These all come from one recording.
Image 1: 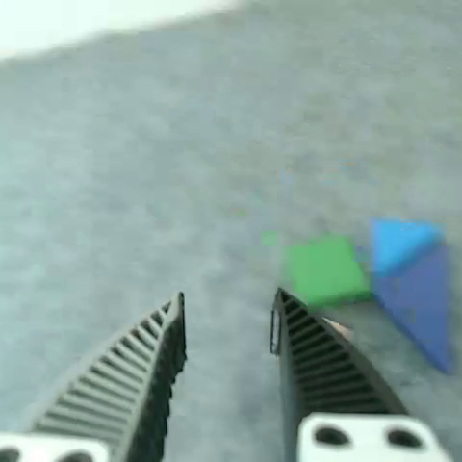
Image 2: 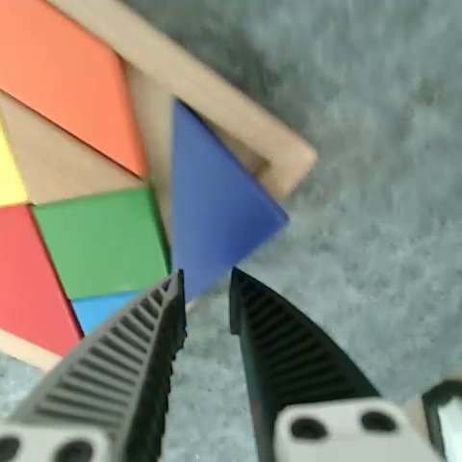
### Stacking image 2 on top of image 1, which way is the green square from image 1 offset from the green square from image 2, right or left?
right

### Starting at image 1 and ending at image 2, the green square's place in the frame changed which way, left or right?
left

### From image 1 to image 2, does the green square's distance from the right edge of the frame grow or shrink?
grow

